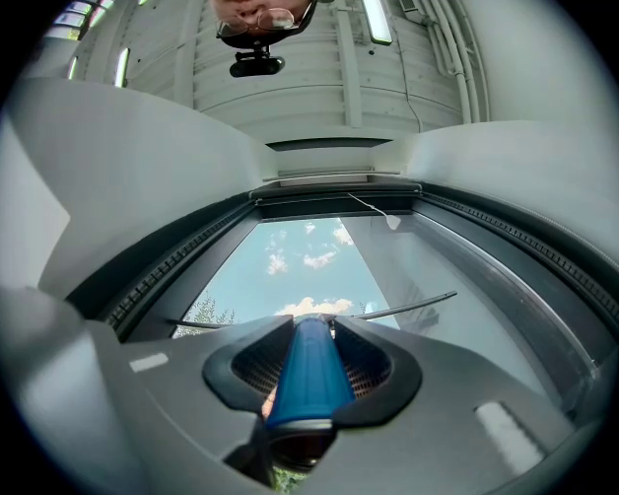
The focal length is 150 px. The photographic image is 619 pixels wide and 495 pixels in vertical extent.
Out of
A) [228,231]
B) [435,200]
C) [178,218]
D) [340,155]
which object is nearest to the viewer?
[178,218]

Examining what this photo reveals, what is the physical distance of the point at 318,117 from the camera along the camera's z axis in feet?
3.811

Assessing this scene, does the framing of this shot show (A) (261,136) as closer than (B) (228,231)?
No

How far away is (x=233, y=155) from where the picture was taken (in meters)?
0.428

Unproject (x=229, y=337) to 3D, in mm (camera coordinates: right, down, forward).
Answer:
(-42, 47, 66)

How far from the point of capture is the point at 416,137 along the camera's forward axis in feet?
1.662

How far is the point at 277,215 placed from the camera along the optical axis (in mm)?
568

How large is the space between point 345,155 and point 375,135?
37.2cm

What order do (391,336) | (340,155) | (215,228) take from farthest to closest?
(340,155) > (215,228) > (391,336)

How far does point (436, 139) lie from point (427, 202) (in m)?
0.276

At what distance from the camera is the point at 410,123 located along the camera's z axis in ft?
3.643

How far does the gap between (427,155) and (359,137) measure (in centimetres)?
82.3

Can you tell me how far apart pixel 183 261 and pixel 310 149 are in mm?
1200

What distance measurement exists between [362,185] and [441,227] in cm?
31.8

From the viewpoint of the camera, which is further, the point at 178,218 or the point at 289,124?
the point at 289,124

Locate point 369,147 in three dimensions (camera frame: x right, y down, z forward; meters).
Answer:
(0.501, -0.852, 1.065)

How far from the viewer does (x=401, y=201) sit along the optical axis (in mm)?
523

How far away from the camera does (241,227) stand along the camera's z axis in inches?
16.14

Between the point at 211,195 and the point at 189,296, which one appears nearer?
the point at 189,296

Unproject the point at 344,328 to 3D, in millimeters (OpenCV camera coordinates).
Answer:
(22, 53, 88)

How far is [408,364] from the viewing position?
0.044 metres

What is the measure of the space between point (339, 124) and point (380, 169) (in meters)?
0.717

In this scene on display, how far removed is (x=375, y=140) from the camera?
3.605 ft
